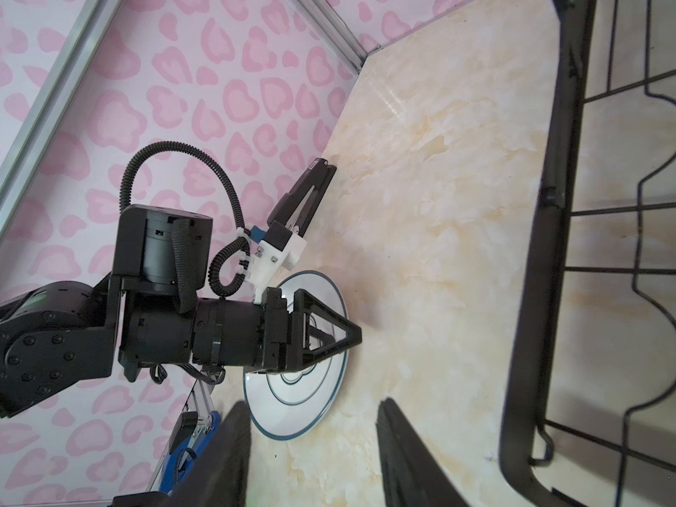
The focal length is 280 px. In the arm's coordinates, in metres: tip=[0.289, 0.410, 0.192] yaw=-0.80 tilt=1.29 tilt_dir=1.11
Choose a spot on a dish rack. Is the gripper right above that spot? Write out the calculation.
Dish rack: at (539, 263)
Where the gripper would land: (513, 453)
Gap right in the picture ≈ 0.070 m
Gap up in the picture ≈ 0.079 m
Picture right, in the arm's axes = (cos(yaw), sin(yaw)) = (cos(-0.80), sin(-0.80)) = (0.697, -0.717)
Picture up, in the arm's axes = (-sin(yaw), cos(yaw)) = (0.717, 0.697)
Move = gap right · picture right + gap up · picture up = 0.070 · (0.697, -0.717) + 0.079 · (0.717, 0.697) = (0.105, 0.005) m
New position = tip + move = (0.289, 0.410) + (0.105, 0.005) = (0.394, 0.415) m
Length of the move = √(0.105² + 0.005²) = 0.105 m
Lined up (within 0.02 m)? 0.105 ≥ 0.02, so no
